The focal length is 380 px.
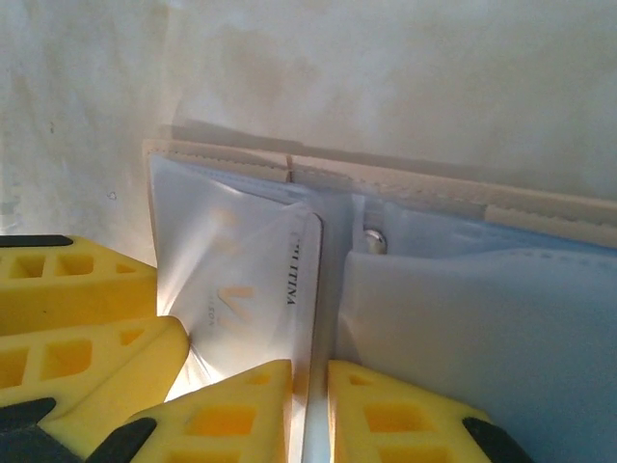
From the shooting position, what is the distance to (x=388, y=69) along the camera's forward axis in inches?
2.81

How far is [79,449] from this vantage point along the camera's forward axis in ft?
0.262

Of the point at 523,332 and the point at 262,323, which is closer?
the point at 523,332

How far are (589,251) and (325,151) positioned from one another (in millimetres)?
52

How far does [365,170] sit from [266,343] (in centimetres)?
4.9

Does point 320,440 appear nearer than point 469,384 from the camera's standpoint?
No

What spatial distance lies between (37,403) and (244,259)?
5.3 centimetres

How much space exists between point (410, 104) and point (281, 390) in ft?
0.196

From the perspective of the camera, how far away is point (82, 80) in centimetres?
14.6

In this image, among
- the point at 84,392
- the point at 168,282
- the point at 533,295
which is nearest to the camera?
the point at 533,295

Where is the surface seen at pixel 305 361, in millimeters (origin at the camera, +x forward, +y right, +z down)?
(90, -1, 30)

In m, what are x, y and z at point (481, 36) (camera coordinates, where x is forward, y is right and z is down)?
(0.061, 0.028, -0.032)

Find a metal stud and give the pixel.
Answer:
(375, 242)

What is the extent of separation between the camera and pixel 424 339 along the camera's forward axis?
7.4 centimetres

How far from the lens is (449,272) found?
7.0 cm

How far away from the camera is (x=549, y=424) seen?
63 mm

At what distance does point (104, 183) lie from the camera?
15.3 centimetres

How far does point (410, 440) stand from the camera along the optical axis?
0.192 feet
